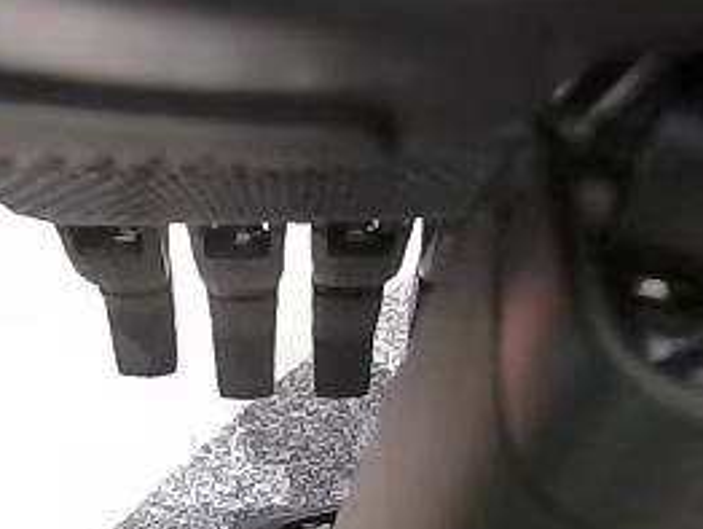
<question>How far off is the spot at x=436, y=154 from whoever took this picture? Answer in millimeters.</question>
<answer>66 millimeters.</answer>
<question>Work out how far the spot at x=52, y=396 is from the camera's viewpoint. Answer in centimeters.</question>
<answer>Somewhere near 52.3 centimeters.</answer>
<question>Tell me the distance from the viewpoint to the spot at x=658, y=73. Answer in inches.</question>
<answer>Depth: 2.3 inches.</answer>
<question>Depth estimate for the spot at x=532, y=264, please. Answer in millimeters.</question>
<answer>Roughly 62 millimeters from the viewpoint.</answer>
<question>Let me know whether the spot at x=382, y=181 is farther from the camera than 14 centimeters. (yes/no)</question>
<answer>No.</answer>
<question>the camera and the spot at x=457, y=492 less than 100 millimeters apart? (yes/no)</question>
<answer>Yes.</answer>
